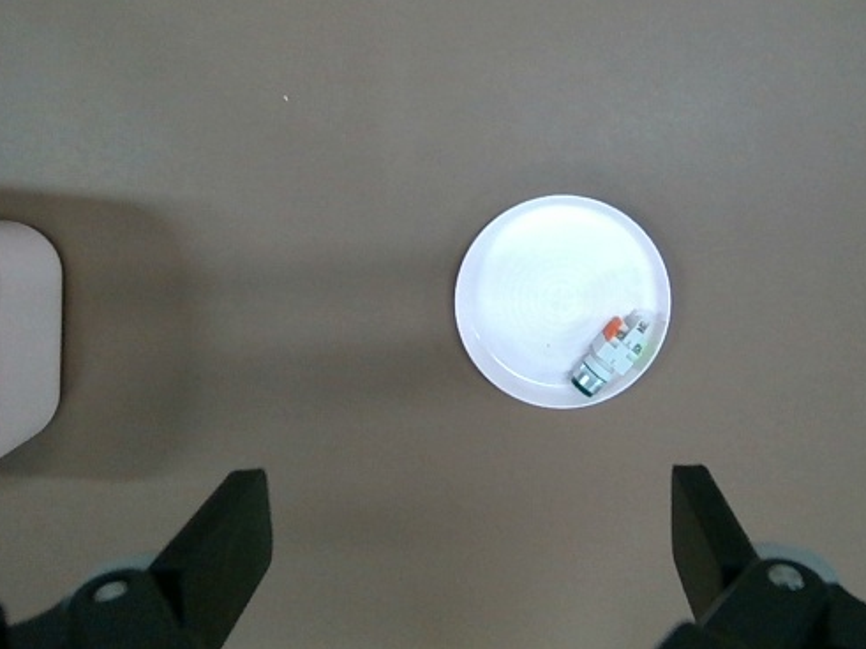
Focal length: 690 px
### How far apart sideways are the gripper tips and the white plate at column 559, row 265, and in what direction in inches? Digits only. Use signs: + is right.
2.1

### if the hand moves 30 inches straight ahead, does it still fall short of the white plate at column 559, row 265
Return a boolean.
false

